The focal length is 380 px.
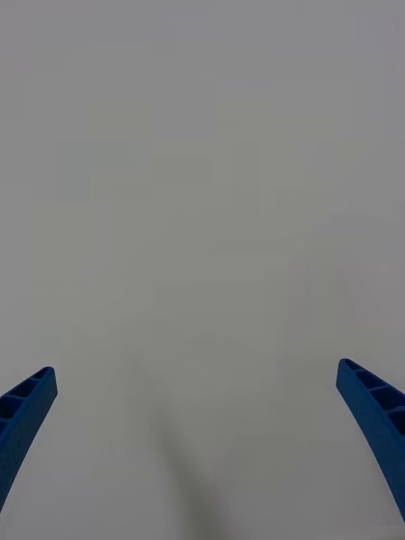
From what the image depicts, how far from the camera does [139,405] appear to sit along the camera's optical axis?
0.226 metres

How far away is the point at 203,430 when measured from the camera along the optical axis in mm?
220

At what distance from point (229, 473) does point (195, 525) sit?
37 mm

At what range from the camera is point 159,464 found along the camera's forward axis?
0.225 m

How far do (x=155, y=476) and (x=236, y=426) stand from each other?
2.32 inches

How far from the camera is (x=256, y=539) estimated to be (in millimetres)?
218

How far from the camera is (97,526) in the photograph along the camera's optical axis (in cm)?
23.1

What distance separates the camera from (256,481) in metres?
0.218

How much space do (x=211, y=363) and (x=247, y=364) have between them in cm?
2.0

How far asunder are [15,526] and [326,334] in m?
0.228

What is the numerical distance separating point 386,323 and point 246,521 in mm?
138

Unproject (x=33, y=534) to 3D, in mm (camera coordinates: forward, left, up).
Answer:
(238, 107, -167)

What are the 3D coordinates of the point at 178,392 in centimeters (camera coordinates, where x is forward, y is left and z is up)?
(22.2, 1.4, -7.2)

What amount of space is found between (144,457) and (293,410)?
0.306ft

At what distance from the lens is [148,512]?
22.6 cm

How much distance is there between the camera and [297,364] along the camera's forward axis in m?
0.212

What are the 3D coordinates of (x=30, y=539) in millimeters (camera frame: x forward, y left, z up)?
(238, 109, -171)

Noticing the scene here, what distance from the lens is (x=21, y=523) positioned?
0.783 ft
